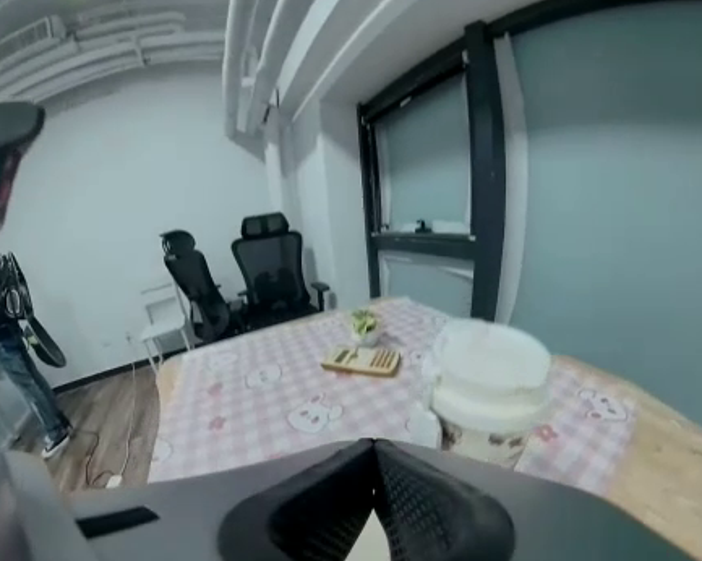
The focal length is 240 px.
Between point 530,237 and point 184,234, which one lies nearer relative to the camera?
point 530,237

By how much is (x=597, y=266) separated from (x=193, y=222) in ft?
8.78

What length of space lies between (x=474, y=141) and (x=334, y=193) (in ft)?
2.97

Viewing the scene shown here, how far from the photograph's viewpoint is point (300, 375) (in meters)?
0.46

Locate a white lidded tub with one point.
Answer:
[490,373]

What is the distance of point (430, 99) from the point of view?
105.5 cm

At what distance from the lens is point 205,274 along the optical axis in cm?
157.7

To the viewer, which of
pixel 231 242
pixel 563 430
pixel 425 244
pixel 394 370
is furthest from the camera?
pixel 231 242

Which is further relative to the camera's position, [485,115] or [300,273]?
[300,273]

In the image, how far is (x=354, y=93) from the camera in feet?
4.29

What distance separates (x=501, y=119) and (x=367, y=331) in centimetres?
90.8

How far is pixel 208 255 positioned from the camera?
2.15 meters

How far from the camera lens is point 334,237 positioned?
157.7cm

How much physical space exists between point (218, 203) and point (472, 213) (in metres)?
2.12

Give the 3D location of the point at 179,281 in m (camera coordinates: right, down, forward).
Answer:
(-1.210, -0.025, 1.593)

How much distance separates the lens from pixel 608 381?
0.911 feet

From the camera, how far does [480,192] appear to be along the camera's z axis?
82.3 cm

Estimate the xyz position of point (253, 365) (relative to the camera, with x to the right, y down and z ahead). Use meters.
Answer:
(-0.221, 0.184, 0.517)
